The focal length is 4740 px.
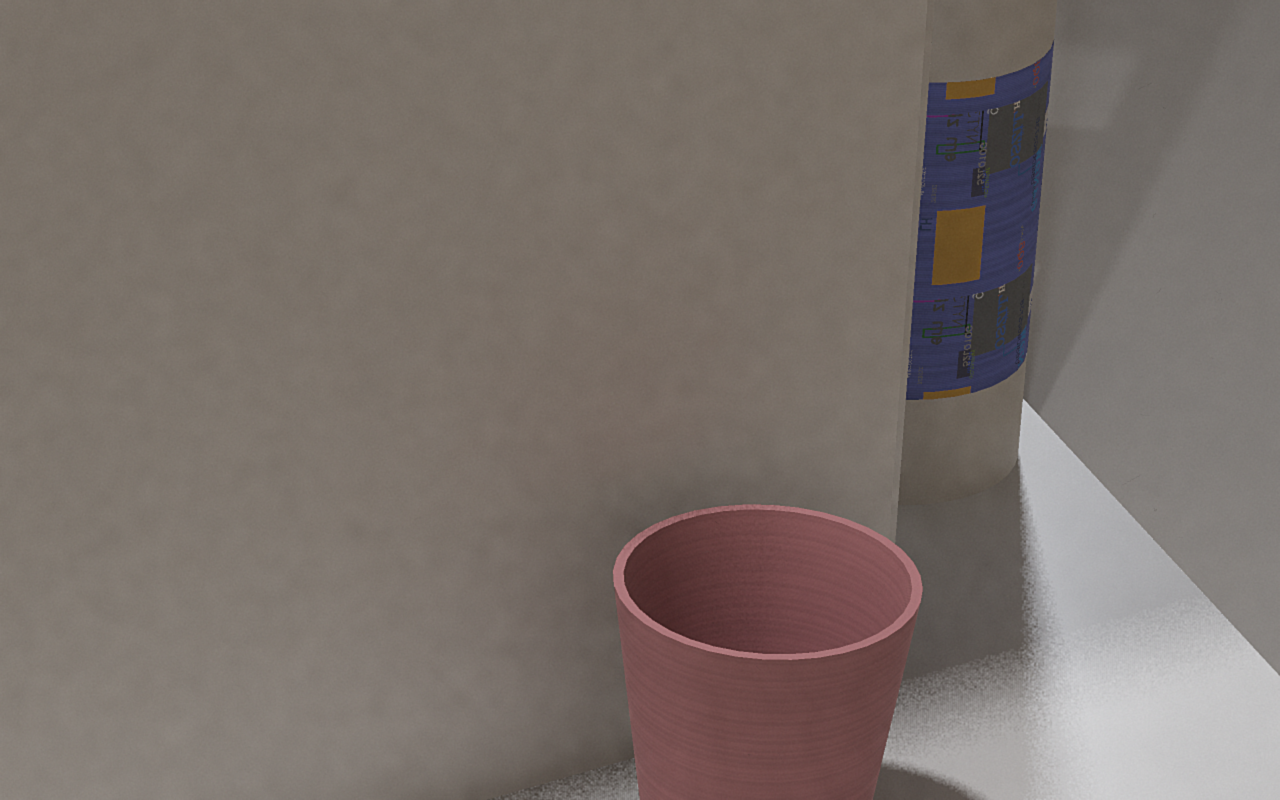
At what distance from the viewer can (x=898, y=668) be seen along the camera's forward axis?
1.344m

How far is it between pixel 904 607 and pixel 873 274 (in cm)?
11.0

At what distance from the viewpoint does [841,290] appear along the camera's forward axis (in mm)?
1406

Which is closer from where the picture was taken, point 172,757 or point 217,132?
point 217,132

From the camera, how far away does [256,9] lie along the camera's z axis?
1.256 m

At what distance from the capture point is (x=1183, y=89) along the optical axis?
4203 mm

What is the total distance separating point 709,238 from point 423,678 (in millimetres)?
154

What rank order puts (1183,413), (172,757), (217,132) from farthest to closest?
(1183,413)
(172,757)
(217,132)

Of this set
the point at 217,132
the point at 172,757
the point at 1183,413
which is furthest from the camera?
the point at 1183,413

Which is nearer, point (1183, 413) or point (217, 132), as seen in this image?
point (217, 132)

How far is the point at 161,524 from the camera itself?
4.304ft

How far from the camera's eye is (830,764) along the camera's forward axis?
4.400ft

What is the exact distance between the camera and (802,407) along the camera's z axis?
141.8cm

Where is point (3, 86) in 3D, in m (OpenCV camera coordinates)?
(-0.165, -0.081, 1.226)

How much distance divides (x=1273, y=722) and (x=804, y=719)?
0.696 feet

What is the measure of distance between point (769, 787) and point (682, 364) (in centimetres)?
13.1

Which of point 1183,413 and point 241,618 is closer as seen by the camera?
point 241,618

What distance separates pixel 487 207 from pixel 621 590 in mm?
116

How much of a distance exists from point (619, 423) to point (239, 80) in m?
0.182

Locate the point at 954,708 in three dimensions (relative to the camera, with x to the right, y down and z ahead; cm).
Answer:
(9.8, 9.6, 147.5)

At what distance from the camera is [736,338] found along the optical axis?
1392 millimetres

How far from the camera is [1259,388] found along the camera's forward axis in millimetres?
3698

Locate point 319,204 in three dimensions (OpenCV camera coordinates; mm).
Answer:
(-88, -53, 1294)
